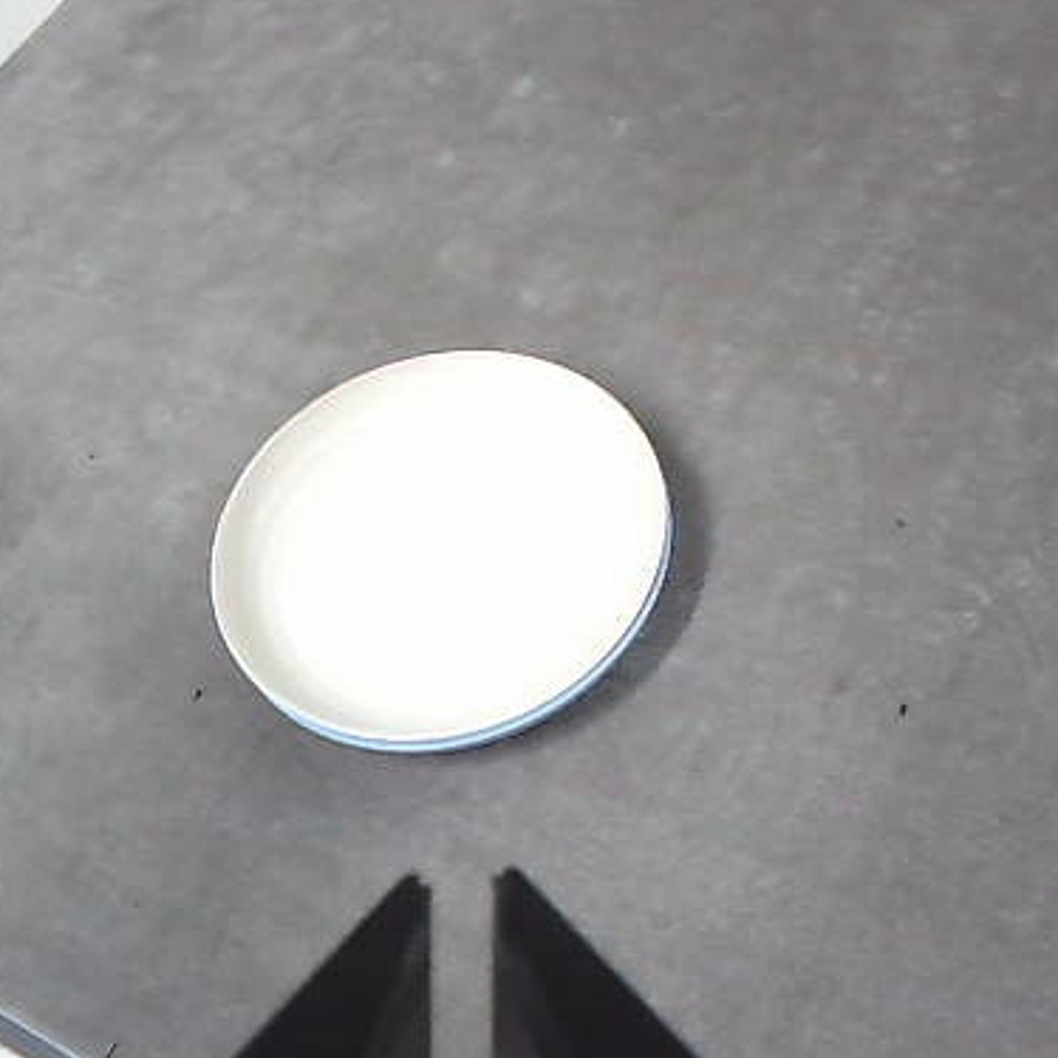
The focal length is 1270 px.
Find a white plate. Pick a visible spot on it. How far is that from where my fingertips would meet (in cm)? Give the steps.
Where the fingertips would meet: pixel (465, 916), depth ≈ 12.3 cm
White plate: pixel (442, 544), depth ≈ 56.9 cm
Ahead = object depth − fingertip depth = 56.9 − 12.3 = 44.6 cm
Right of the fingertips ≈ -0.7 cm
Down from the fingertips ≈ -5.9 cm
Total distance = √(ahead² + right² + down²) = √(44.6² + (-0.7)² + (-5.9)²) = 45.0 cm
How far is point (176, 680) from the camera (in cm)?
58.5
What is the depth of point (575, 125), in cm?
72.1
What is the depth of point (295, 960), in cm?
49.5
